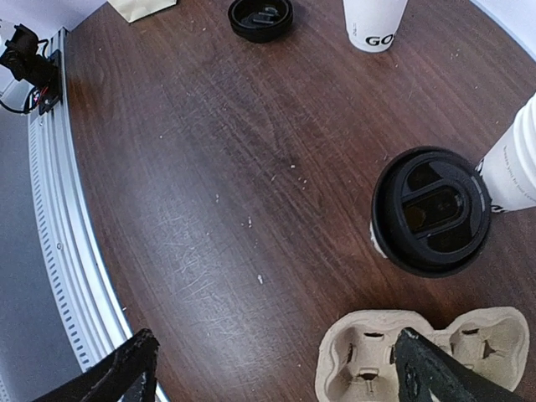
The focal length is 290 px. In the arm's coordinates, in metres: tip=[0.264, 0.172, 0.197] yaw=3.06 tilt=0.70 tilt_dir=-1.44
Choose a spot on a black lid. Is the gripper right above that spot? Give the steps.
Black lid: at (260, 21)
Where the gripper would land: (309, 302)
Error right in the picture ≈ -0.044 m
Error up in the picture ≈ 0.362 m
Picture right, in the arm's axes = (cos(yaw), sin(yaw)) = (cos(3.06), sin(3.06)) = (-0.997, 0.082)
Picture up, in the arm's axes = (-sin(yaw), cos(yaw)) = (-0.082, -0.997)
Move = error right * picture right + error up * picture up = -0.044 * (-0.997, 0.082) + 0.362 * (-0.082, -0.997) = (0.014, -0.365) m
Target = tip + move = (0.264, 0.172) + (0.014, -0.365) = (0.278, -0.193) m
Length of the move = sqrt(0.014^2 + (-0.365)^2) = 0.365 m
Lined up (within 0.02 m)? 0.365 >= 0.02, so no
